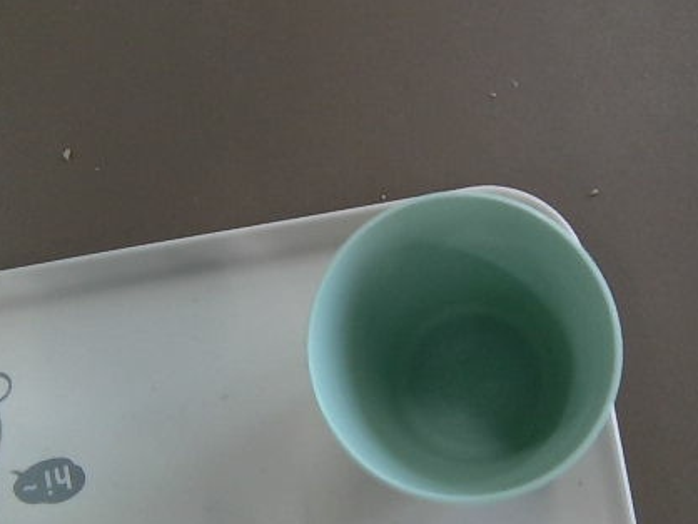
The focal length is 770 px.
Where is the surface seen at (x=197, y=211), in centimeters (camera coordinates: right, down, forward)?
(-5.8, -1.9, 30.4)

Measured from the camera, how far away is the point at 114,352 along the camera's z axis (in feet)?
0.965

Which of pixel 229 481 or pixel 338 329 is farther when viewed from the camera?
pixel 229 481

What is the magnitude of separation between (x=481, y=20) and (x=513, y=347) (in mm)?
128

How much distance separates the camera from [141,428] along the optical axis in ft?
0.933

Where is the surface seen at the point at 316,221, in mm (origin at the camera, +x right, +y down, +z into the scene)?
(-12, -15, 288)

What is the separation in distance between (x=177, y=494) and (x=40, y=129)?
0.161 metres

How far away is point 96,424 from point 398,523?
0.118 m

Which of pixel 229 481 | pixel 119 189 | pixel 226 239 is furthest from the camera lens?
pixel 119 189

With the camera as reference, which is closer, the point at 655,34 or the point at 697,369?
the point at 697,369

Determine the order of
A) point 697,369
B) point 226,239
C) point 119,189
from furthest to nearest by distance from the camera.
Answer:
1. point 119,189
2. point 226,239
3. point 697,369

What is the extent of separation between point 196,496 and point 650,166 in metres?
0.200

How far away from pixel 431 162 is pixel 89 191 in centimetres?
13.7

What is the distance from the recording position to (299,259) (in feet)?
0.945

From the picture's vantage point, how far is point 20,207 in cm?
32.0

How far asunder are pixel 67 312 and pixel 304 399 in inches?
3.96

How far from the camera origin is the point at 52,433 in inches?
11.47

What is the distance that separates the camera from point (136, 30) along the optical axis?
1.087 feet

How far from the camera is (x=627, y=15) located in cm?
28.9

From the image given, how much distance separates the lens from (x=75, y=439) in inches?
11.36

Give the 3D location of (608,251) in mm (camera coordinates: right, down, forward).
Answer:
(91, -4, 267)

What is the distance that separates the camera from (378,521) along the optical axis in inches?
10.16

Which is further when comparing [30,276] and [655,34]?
[30,276]
